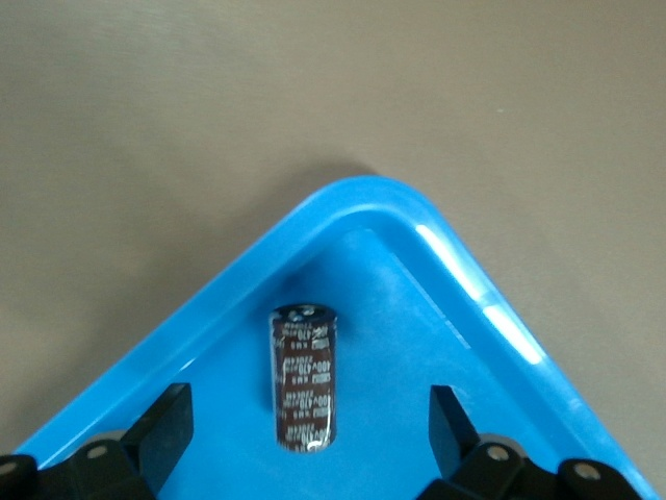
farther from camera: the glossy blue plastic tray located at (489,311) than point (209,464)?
no
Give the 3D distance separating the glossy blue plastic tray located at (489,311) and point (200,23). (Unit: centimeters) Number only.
17.3
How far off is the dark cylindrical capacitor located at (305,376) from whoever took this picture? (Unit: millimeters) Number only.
169
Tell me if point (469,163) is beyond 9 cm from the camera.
yes
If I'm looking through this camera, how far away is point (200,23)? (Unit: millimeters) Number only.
169
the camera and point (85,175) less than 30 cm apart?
yes
